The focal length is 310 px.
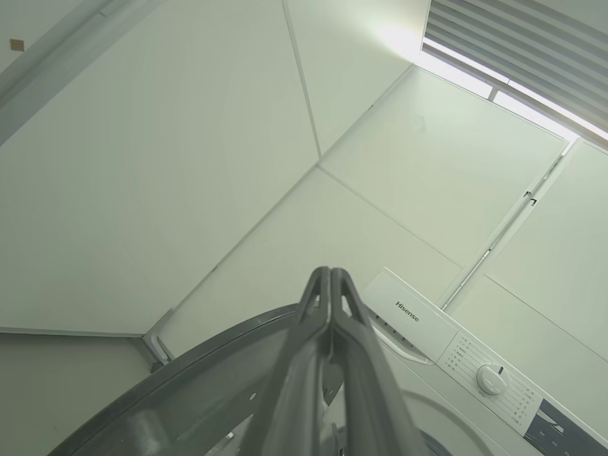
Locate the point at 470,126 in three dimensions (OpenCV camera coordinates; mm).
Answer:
(516, -312, 925)

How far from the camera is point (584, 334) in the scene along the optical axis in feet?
2.337

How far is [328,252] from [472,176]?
47.5 centimetres

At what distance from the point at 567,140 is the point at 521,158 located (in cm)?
14.8

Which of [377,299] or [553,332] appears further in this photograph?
[553,332]

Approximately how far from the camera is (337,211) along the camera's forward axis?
945mm

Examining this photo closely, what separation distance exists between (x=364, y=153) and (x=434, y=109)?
26.8 centimetres

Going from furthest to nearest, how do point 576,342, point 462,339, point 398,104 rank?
point 398,104 > point 576,342 > point 462,339

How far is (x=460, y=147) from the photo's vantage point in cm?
91.2

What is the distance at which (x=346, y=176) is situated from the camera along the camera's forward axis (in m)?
0.970

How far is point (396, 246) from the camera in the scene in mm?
873

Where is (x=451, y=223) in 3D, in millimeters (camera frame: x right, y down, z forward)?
(417, -12, 857)

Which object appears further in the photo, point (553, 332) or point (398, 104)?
point (398, 104)

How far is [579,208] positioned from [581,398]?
47.9cm

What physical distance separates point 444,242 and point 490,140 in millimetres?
353

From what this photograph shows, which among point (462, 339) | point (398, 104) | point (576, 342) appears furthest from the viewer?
point (398, 104)

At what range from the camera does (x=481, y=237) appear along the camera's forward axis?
828 millimetres

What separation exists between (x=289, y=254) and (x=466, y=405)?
0.593 metres

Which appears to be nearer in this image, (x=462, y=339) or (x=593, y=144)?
(x=462, y=339)

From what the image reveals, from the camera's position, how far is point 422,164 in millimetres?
923

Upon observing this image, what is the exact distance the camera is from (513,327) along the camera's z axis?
0.752 metres

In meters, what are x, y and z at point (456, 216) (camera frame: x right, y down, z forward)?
(0.433, -0.030, 0.858)

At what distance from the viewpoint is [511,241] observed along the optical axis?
80.6cm
